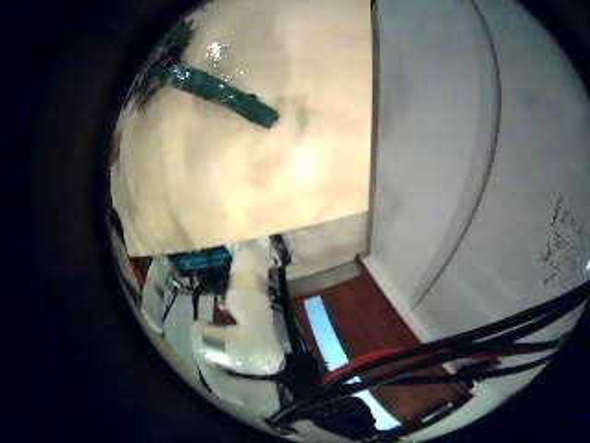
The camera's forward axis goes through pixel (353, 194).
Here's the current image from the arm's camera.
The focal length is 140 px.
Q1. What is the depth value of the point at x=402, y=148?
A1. ~83.8 cm

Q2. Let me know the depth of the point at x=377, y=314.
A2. ~107.8 cm

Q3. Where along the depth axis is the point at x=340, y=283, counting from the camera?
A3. ~147.3 cm

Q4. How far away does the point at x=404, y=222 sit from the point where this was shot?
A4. ~97.7 cm

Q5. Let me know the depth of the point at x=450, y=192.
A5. ~60.2 cm

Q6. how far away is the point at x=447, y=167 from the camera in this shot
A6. ~59.2 cm

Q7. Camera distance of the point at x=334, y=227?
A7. ~131.7 cm

